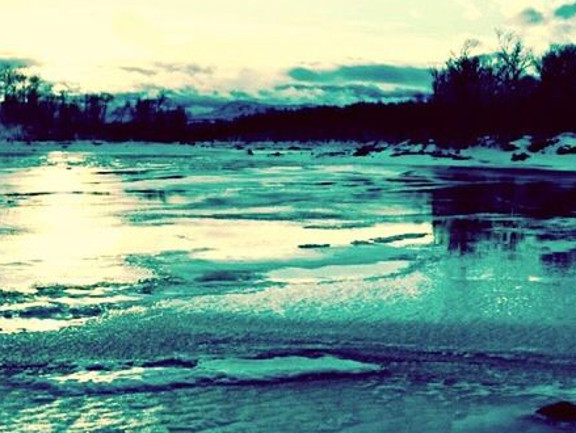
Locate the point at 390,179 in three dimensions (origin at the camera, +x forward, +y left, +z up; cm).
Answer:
(3221, -433, 157)

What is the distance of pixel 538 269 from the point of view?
9566 mm

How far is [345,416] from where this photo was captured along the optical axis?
4622mm

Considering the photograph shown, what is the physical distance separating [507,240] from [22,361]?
8424 mm

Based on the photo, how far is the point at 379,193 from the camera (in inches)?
926

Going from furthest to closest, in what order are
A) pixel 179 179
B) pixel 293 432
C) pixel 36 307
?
pixel 179 179
pixel 36 307
pixel 293 432

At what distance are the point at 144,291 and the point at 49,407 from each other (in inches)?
144

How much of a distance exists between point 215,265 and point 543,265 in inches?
169

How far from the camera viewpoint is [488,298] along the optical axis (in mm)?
7840

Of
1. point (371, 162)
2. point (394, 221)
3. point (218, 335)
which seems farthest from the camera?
point (371, 162)

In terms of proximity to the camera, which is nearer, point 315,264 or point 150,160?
point 315,264

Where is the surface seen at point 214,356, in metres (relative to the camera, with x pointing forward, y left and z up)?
(6.04, 0.55, -1.07)

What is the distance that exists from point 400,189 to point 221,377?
800 inches

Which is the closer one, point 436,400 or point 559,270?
point 436,400

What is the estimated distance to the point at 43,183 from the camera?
30.1m

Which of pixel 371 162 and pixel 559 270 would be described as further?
pixel 371 162

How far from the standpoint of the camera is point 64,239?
43.6 ft

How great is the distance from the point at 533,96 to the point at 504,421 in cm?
7637

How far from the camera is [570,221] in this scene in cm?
1511

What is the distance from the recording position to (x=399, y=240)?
12260mm

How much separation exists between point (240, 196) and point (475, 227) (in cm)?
1004

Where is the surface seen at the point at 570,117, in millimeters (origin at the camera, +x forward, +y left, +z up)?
(68727, -25996, 9146)

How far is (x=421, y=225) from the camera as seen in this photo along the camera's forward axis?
14.6m
